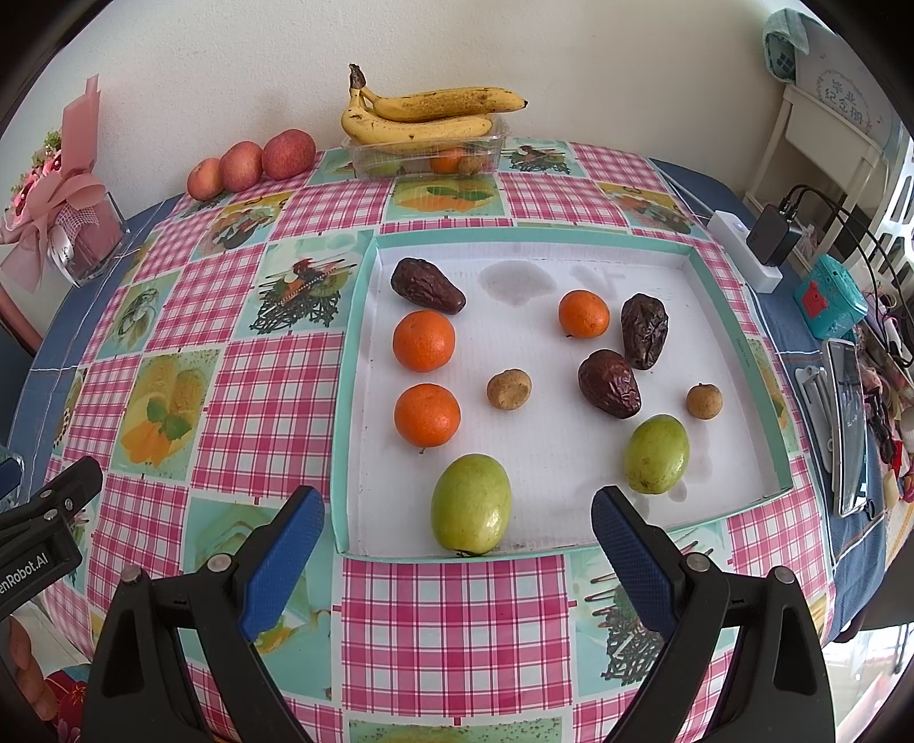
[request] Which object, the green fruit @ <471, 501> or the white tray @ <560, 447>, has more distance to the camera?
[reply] white tray
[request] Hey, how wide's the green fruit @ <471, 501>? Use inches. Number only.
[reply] 1.5
